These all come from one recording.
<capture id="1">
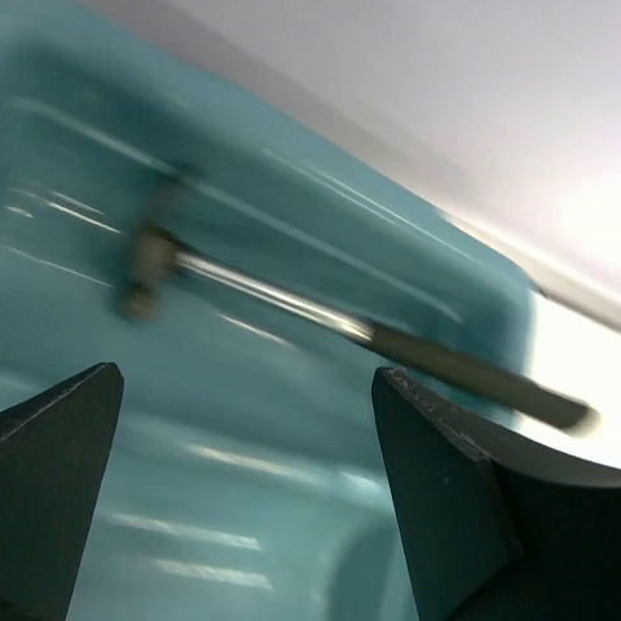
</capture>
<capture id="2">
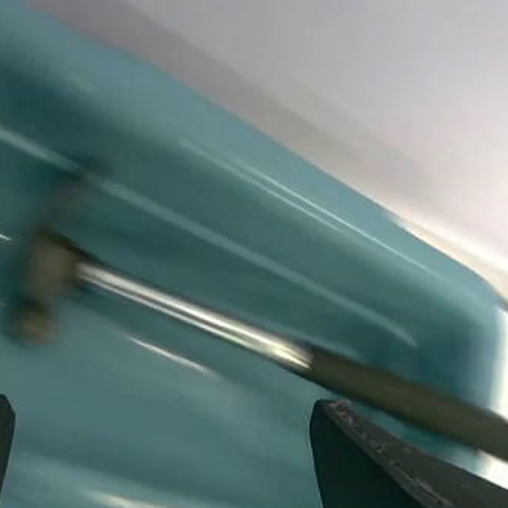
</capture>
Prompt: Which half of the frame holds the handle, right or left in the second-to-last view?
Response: Right

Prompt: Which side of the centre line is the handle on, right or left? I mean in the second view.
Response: Right

